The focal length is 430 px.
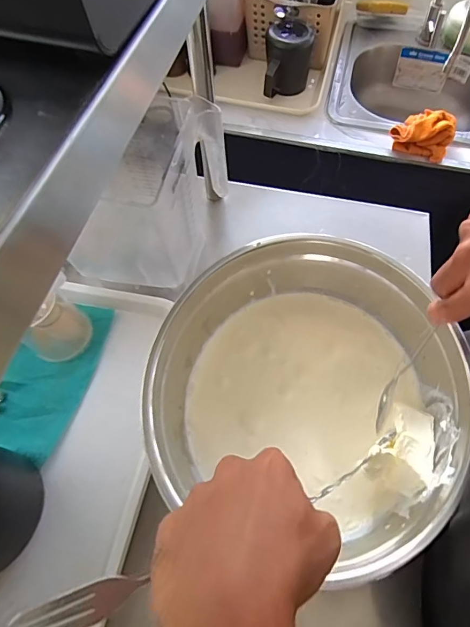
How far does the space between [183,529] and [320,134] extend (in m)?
0.63

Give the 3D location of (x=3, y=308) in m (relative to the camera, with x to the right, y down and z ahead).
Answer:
(-0.235, -0.012, 0.497)

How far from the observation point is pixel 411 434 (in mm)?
397

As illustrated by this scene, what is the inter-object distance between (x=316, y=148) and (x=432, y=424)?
0.49 metres

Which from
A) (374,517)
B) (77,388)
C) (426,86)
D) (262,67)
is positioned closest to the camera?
(374,517)

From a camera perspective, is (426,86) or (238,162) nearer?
(238,162)

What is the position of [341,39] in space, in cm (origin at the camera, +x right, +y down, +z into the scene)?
(22.4, -58.4, 80.6)

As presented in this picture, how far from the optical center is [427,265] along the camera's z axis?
1.825 ft

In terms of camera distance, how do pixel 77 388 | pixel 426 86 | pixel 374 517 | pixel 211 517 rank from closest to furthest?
pixel 211 517 → pixel 374 517 → pixel 77 388 → pixel 426 86

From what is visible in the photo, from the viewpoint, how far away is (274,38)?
0.66 meters

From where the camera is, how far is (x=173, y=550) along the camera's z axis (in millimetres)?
249

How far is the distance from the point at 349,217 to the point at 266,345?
0.815ft

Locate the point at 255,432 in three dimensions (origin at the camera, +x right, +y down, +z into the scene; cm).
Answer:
(2.4, 10.8, 43.9)

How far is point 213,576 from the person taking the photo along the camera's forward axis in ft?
0.72

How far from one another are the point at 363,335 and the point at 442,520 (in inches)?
7.58

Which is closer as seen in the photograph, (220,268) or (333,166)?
(220,268)

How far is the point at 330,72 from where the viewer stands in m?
0.74

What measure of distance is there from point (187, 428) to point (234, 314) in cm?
12.0

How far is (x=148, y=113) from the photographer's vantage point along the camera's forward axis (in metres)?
0.45

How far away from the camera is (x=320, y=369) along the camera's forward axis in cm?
46.1

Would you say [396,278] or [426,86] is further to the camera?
[426,86]

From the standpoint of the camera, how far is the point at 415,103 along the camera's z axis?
87.0 centimetres

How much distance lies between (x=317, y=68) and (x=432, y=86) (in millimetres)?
288
